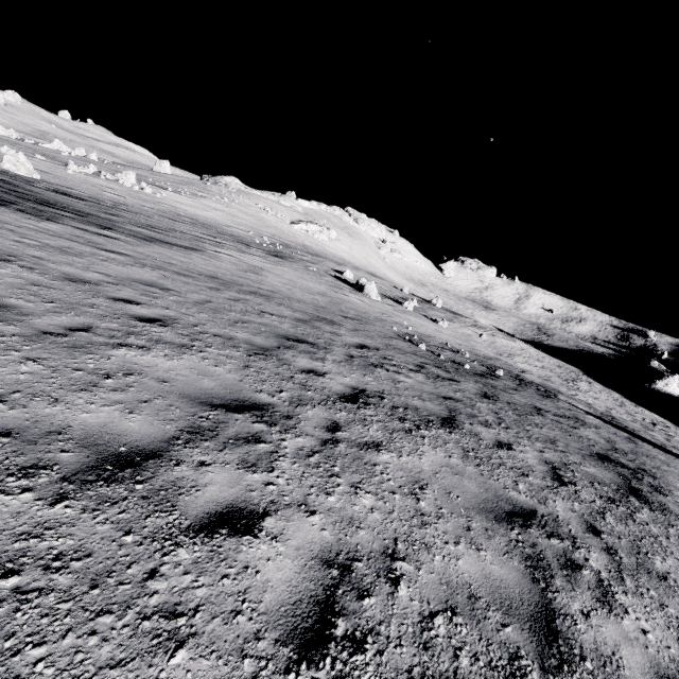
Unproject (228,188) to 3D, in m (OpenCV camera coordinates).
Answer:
(-20.64, -28.15, 63.22)

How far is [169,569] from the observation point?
2.38 meters

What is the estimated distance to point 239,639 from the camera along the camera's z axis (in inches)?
84.4

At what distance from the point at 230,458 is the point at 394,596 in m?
2.02

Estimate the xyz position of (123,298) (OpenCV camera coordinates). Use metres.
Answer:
(-4.49, -0.85, 7.06)

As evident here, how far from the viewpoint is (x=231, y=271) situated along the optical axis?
15578 millimetres

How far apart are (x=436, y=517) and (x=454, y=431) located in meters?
2.91

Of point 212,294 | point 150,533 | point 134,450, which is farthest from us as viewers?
point 212,294

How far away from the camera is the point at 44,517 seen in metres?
2.41

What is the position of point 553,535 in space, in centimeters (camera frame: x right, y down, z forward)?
(285, 261, 452)

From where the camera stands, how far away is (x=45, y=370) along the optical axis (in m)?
3.92

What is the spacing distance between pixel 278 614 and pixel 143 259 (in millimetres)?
11698

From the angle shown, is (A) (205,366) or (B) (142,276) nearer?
(A) (205,366)

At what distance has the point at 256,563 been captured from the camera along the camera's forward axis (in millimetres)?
2650

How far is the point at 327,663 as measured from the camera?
219cm

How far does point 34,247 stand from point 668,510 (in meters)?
15.1

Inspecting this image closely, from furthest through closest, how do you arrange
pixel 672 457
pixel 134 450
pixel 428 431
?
pixel 672 457
pixel 428 431
pixel 134 450

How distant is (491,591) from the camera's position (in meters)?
3.24

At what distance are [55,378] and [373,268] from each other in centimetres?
7308

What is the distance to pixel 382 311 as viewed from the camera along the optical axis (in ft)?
73.6

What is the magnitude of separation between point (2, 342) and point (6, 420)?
168cm

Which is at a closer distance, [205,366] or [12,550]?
[12,550]

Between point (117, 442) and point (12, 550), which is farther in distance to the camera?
point (117, 442)
